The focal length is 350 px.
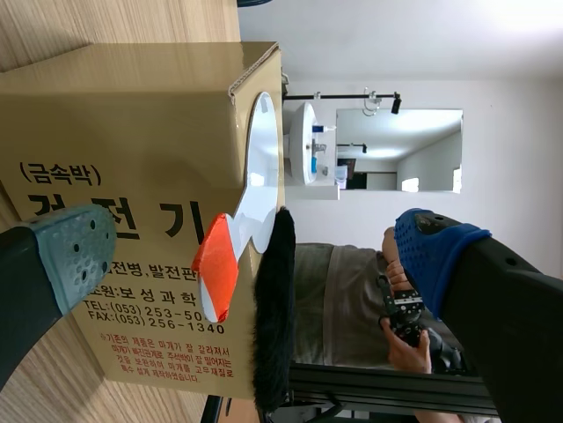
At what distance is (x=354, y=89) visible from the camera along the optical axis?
244.4 centimetres

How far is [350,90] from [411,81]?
42.2cm

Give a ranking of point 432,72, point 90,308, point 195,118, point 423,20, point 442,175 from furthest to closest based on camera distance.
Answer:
point 442,175 → point 432,72 → point 423,20 → point 90,308 → point 195,118

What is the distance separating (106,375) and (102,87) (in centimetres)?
17.7

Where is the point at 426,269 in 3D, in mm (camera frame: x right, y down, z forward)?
(39, 17, 96)

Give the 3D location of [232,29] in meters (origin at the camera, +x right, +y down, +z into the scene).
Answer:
(-0.072, -0.239, 0.455)

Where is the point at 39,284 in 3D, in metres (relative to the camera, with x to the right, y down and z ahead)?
(-0.064, 0.019, 0.088)

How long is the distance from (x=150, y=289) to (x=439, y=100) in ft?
8.55

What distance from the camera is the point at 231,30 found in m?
0.45

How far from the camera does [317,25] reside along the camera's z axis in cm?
173.4

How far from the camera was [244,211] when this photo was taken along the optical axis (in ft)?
0.39

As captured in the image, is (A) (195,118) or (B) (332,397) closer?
(A) (195,118)

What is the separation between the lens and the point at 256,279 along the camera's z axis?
0.488 feet

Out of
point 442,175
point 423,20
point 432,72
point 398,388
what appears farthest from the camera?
point 442,175

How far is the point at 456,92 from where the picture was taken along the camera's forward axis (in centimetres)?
235.1

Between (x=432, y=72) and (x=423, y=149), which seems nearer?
(x=432, y=72)

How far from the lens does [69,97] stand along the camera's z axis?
11.1cm

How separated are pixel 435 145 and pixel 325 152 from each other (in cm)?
80.7

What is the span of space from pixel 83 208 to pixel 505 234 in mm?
2758

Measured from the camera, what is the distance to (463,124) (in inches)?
92.86

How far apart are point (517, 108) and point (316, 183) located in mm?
1456

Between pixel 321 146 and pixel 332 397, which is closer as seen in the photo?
pixel 332 397

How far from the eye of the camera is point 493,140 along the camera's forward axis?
7.667ft
